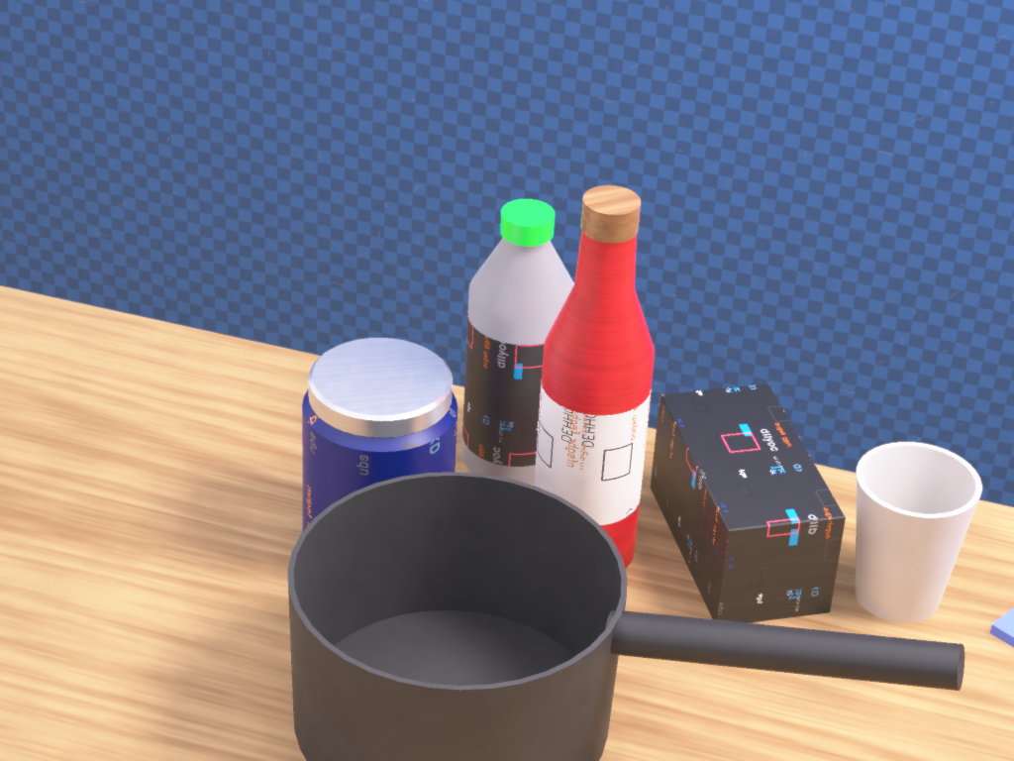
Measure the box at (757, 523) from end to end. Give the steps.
Real size ≈ 14.6 cm
Edge pixels: (695, 391), (801, 615)
Size in the image = sqrt((801 - 695)^2 + (615 - 391)^2) = 248 px
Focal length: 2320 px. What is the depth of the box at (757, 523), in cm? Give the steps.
Depth = focal length * real size / size in the image = 2320 * 14.6 / 248 = 136.6 cm
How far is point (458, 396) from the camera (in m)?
1.452
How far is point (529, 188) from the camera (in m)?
1.776
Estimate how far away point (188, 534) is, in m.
1.327
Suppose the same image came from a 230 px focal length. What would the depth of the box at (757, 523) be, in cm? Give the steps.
Depth = focal length * real size / size in the image = 230 * 14.6 / 248 = 13.5 cm
